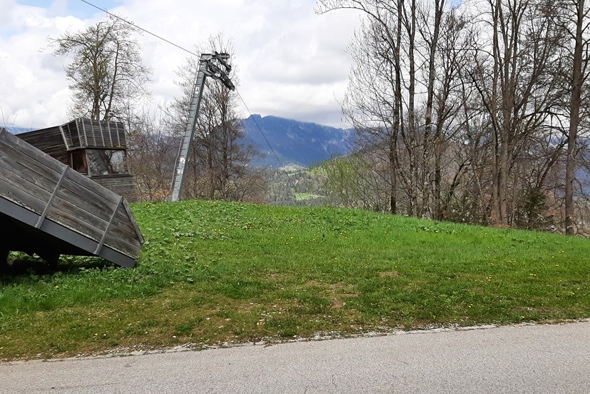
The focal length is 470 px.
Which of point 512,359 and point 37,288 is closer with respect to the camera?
point 512,359

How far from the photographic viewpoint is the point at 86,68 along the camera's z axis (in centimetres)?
3298

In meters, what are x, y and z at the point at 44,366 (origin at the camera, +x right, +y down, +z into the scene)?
(-2.97, 2.01, 5.50)

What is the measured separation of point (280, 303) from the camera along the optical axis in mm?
7828

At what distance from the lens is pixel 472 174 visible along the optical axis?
3172cm

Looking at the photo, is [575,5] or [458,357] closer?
[458,357]

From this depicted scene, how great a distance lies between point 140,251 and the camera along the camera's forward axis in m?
11.1

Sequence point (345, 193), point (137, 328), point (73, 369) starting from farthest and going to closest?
point (345, 193) → point (137, 328) → point (73, 369)

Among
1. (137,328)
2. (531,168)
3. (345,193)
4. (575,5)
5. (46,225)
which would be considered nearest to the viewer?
(137,328)

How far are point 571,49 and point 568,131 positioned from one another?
3986 millimetres

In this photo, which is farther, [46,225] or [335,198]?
[335,198]

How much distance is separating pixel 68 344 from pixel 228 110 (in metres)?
31.9

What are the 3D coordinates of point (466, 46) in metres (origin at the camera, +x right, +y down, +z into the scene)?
(9.81, -8.61, 26.96)

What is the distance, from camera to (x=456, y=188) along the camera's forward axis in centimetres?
3218

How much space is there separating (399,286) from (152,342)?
469 cm

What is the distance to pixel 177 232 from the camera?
1457cm

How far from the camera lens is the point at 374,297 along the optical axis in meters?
8.13

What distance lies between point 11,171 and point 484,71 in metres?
25.3

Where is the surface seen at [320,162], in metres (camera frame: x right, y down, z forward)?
(2.33, -3.15, 42.66)

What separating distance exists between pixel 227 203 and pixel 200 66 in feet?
28.7

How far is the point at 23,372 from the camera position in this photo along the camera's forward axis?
5.33m

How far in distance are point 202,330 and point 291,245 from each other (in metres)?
6.65

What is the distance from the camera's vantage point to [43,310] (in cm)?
744
